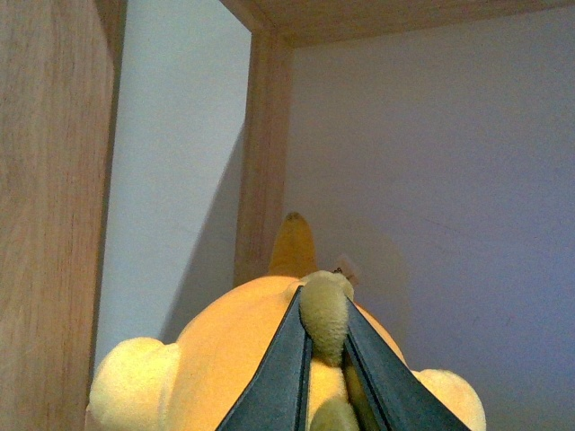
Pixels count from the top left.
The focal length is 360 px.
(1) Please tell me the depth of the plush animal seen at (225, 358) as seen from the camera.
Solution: It's roughly 11.3 cm from the lens.
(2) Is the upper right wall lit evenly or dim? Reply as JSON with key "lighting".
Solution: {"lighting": "dim"}
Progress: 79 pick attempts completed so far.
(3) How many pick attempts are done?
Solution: 79 pick attempts have been completed.
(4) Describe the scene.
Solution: The view looks into a space with pale walls and wooden edges. A soft, rounded object fills much of the lower part, with dark gripper fingers in front of it. A narrow, pointed item sticks up behind.
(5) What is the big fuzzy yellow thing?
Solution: It looks like a yellow plush toy with paler rounded parts at its sides.
